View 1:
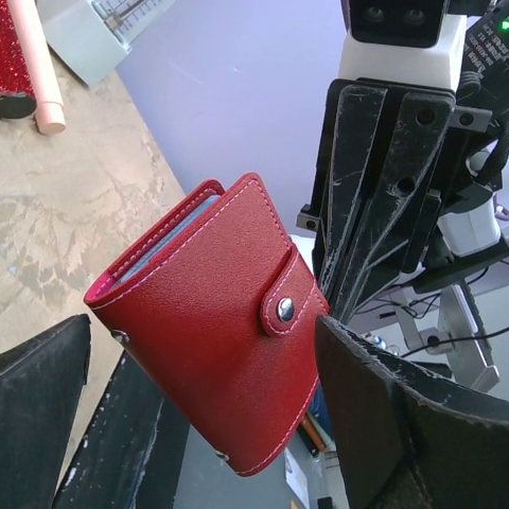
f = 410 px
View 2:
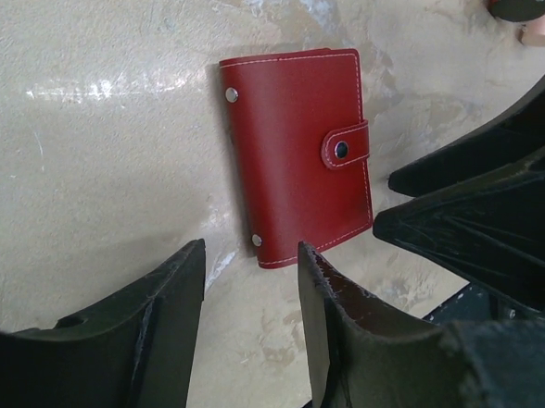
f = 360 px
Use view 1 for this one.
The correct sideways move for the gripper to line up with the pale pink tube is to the left.
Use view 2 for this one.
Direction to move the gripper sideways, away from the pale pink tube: left.
